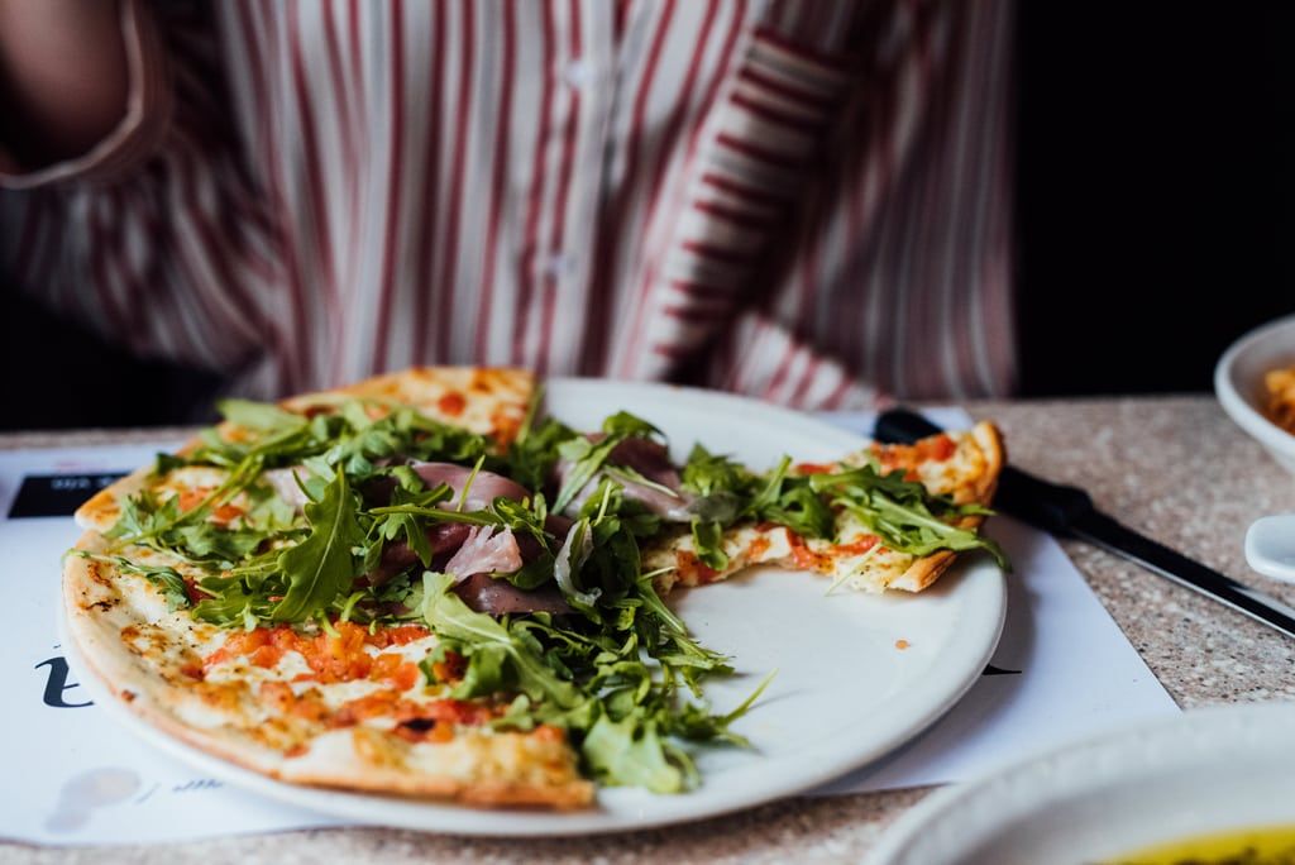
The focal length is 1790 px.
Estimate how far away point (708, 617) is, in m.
0.598
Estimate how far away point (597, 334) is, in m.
0.906
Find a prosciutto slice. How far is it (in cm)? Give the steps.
Pixel: (638, 490)
Opposite edges: (559, 460), (694, 496)
Size in pixels = √((694 − 559)² + (496 − 460)²) = 140 px
Physical size ≈ 4.9 cm
Depth = focal length × physical size ÷ size in pixels = 1790 × 4.9 ÷ 140 = 62.6 cm
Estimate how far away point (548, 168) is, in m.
0.860
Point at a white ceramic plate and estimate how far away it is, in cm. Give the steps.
Pixel: (751, 626)
Opposite edges: (201, 768), (997, 574)
Size in pixels = √((997 − 201)² + (768 − 574)²) = 819 px
Physical size ≈ 26.2 cm
Depth = focal length × physical size ÷ size in pixels = 1790 × 26.2 ÷ 819 = 57.3 cm
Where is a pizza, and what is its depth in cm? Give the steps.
Pixel: (472, 582)
Opposite edges: (70, 620), (989, 543)
Size in pixels = √((989 − 70)² + (620 − 543)²) = 922 px
Physical size ≈ 29.6 cm
Depth = focal length × physical size ÷ size in pixels = 1790 × 29.6 ÷ 922 = 57.5 cm
